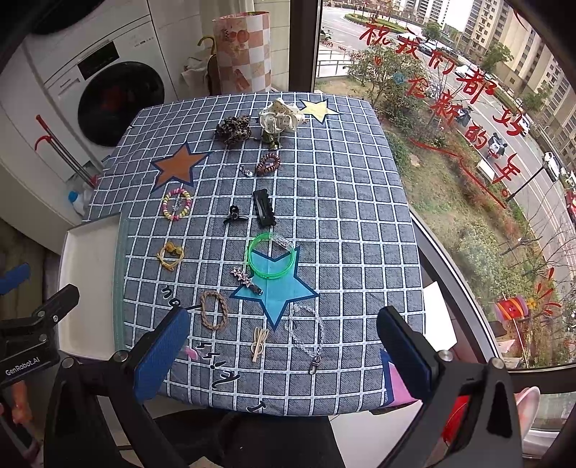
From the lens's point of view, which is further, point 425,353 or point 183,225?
point 183,225

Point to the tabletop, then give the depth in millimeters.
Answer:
(342, 216), 394 millimeters

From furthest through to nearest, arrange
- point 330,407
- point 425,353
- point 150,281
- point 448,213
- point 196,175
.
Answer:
point 448,213
point 196,175
point 150,281
point 330,407
point 425,353

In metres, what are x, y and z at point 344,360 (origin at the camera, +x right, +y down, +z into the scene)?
(0.097, 0.178, 0.301)

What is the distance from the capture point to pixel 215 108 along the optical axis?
531mm

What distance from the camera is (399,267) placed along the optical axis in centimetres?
35.5

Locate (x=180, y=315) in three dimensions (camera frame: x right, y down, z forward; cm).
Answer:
(-5.1, 3.5, 10.0)

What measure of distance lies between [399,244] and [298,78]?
86.8 cm

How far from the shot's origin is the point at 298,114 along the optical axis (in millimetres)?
412

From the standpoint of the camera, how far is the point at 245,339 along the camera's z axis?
31.5cm

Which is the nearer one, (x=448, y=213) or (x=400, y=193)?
(x=400, y=193)

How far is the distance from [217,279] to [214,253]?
0.05 metres

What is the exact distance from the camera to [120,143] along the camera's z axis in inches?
19.29

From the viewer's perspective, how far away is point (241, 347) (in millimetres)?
310

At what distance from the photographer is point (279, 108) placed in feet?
1.35

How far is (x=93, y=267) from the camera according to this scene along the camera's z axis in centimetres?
34.9

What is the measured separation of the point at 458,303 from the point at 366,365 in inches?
27.70

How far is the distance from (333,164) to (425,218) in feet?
1.98

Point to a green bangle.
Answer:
(273, 256)
